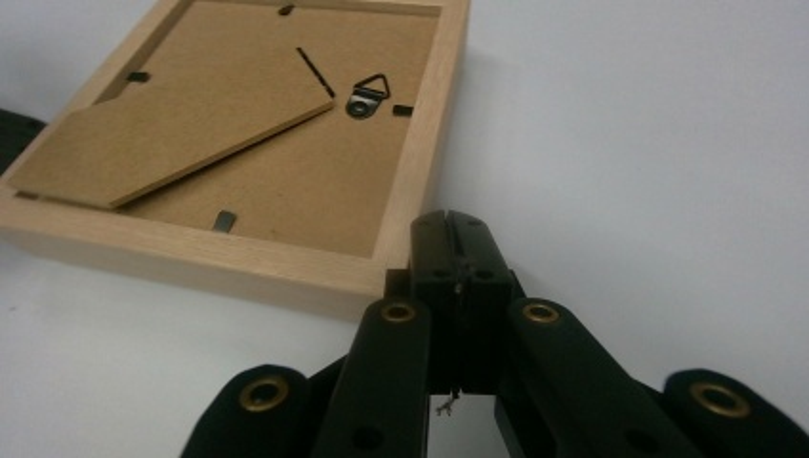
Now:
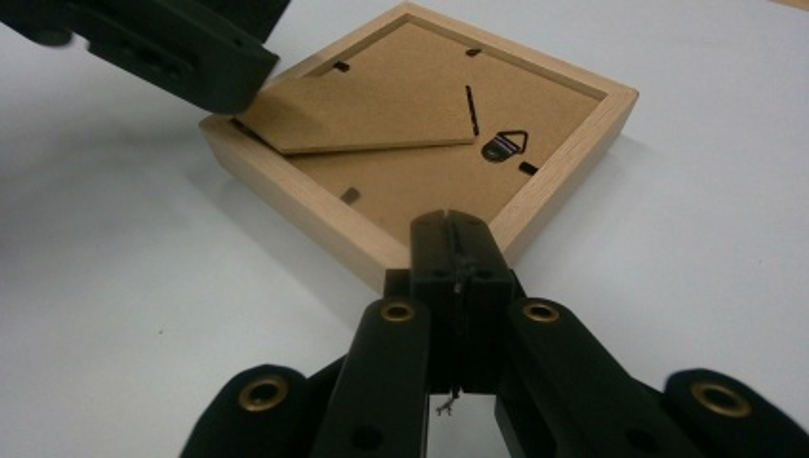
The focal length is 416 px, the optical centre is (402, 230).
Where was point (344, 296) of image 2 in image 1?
hidden
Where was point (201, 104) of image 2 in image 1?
moved
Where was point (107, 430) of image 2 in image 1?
out of view
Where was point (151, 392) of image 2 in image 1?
[0, 372]
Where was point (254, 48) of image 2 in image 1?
moved
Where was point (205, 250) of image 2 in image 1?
hidden
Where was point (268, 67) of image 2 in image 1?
moved
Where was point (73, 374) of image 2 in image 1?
out of view
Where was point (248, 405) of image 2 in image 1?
on the gripper
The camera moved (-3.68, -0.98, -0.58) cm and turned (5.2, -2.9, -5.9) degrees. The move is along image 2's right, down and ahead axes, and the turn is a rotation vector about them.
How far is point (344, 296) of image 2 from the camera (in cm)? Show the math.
In image 1: hidden, so can't triangulate
Estimated depth ≈ 14.4 cm
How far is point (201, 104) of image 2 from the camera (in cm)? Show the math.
In image 1: it moved, so can't triangulate
Estimated depth ≈ 11.1 cm
